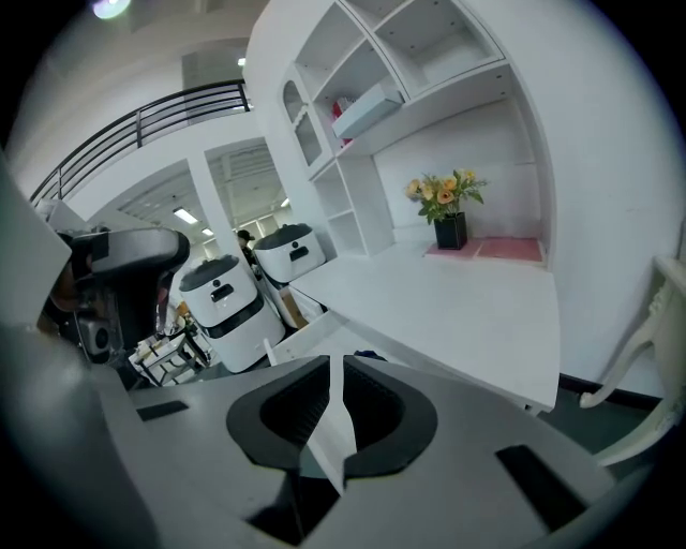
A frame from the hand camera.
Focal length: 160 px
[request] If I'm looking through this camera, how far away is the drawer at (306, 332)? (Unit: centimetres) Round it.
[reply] About 52 cm from the camera.
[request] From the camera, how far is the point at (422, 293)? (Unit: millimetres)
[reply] 398 mm.
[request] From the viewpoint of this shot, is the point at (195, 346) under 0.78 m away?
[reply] no
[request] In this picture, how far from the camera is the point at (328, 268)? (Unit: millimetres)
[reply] Approximately 898 mm.
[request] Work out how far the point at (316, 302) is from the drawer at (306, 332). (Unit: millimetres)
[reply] 122 mm or so.
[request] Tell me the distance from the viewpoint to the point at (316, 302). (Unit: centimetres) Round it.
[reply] Somewhere near 60 cm.
